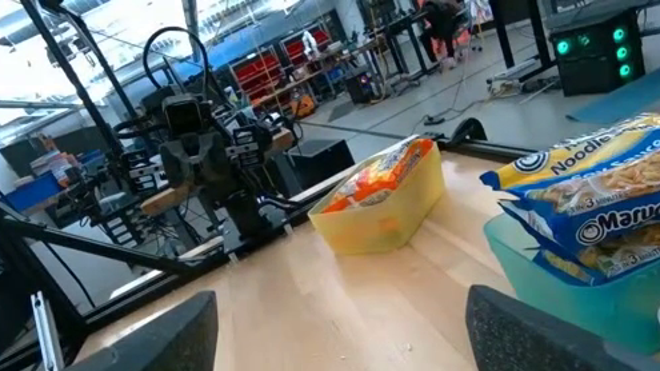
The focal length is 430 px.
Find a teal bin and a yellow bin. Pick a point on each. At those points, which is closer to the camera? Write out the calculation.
Teal bin: pixel (612, 308), depth ≈ 25.9 cm
Yellow bin: pixel (372, 228), depth ≈ 54.0 cm
Comparison: 25.9 < 54.0
Closer to the camera: teal bin
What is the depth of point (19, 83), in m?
3.797
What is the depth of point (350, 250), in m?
0.584
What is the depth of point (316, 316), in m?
0.486
